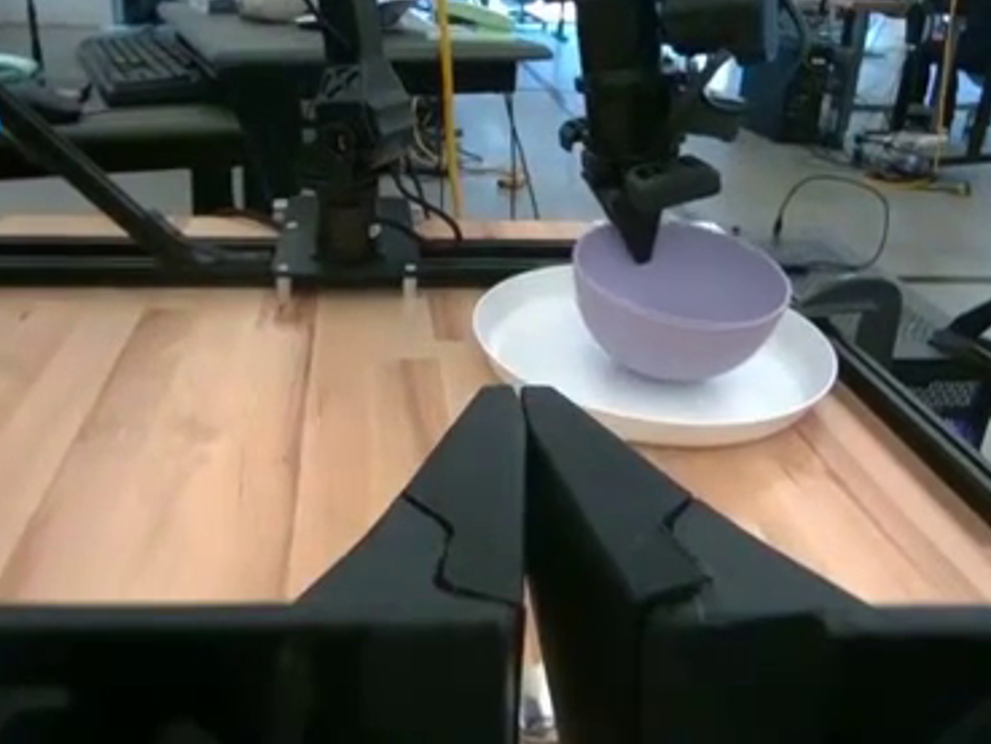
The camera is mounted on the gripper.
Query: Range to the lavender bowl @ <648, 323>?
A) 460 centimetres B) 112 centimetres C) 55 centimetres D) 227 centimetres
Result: C
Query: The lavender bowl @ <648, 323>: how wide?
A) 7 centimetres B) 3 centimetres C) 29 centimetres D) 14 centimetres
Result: D
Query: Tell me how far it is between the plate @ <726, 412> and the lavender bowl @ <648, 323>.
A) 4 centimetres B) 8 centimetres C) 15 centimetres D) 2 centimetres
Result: B
